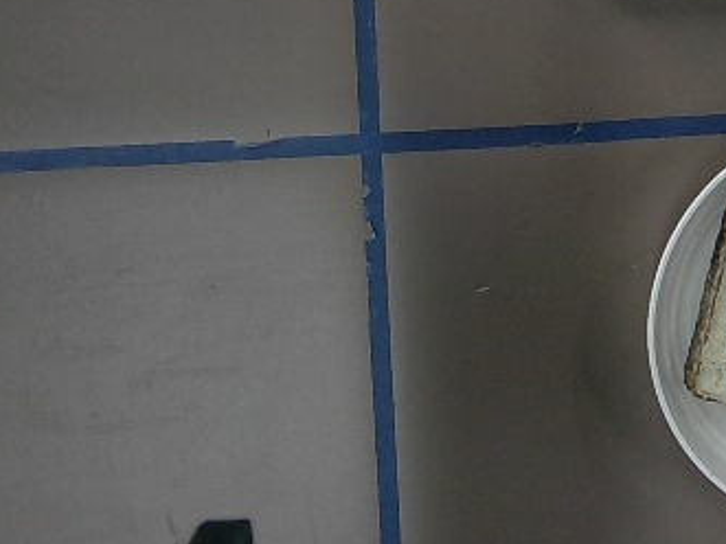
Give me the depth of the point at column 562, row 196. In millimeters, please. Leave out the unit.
485
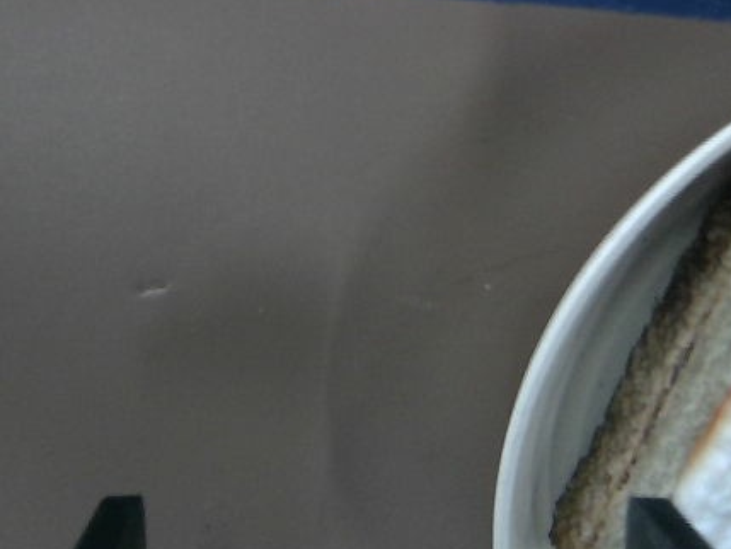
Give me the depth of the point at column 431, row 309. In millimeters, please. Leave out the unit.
181
